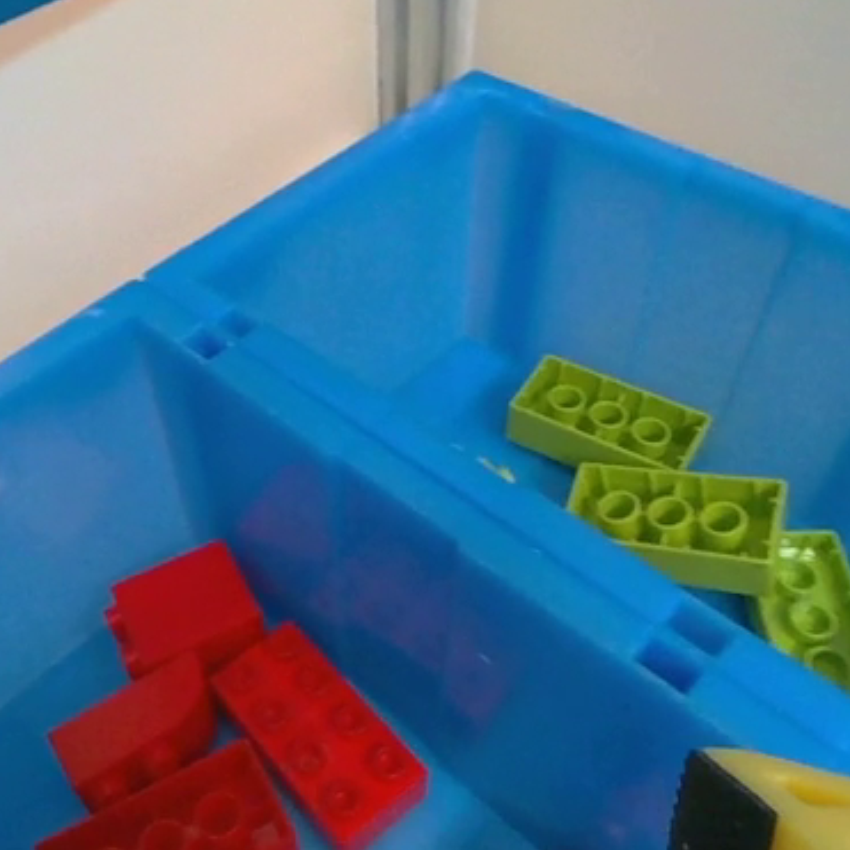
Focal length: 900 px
| the red lego at (x=321, y=738) span across | 3.2 centimeters |
| the red lego at (x=321, y=738) actual length | 6.5 centimeters |
| nearer item, the blue tray at (x=324, y=534) vs the green legos at (x=667, y=500) | the blue tray |
| viewer distance to the red lego at (x=321, y=738) | 25.6 centimeters |
